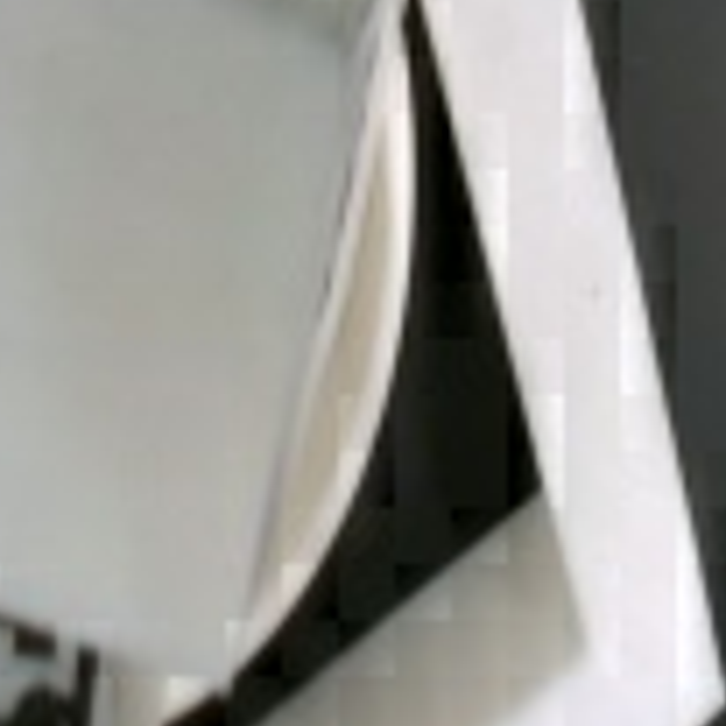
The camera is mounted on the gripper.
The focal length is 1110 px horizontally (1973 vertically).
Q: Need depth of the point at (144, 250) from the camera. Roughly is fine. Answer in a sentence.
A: The depth of the point at (144, 250) is 9 cm.
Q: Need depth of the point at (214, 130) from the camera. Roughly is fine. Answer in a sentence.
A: The depth of the point at (214, 130) is 9 cm.
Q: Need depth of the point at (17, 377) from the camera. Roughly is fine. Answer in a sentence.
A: The depth of the point at (17, 377) is 10 cm.
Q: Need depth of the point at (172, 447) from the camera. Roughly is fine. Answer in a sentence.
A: The depth of the point at (172, 447) is 10 cm.
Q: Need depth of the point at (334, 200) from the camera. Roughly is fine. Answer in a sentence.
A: The depth of the point at (334, 200) is 10 cm.
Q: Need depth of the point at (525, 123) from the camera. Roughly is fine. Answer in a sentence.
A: The depth of the point at (525, 123) is 16 cm.
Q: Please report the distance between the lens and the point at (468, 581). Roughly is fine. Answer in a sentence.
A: In this image, the depth of the point at (468, 581) is roughly 21 cm.
